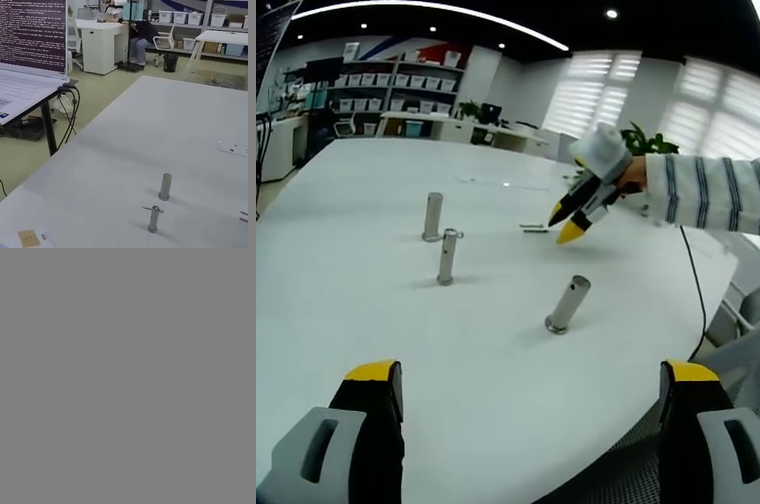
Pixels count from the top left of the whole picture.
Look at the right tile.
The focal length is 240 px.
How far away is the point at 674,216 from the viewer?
289mm

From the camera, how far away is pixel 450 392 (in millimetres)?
153

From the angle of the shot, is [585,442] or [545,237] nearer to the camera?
[585,442]

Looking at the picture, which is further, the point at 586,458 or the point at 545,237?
the point at 545,237

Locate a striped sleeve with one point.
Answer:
[744,195]

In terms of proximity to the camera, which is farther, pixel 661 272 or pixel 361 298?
pixel 661 272

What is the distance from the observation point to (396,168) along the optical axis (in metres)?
0.54

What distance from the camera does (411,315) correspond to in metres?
0.20

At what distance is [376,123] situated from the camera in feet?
12.33

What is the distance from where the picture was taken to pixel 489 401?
155 millimetres

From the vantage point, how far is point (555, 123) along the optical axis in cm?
361.3

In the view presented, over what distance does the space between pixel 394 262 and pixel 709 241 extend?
1.69m

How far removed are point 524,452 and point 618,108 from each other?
11.545 ft

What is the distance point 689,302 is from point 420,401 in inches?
19.55

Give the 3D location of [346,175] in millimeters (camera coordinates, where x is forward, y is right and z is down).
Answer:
(436, -385, -182)

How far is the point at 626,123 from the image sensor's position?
2444mm

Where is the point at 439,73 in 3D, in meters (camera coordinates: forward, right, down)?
(3.676, -1.504, -3.697)

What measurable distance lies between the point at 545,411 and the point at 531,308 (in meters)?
0.12
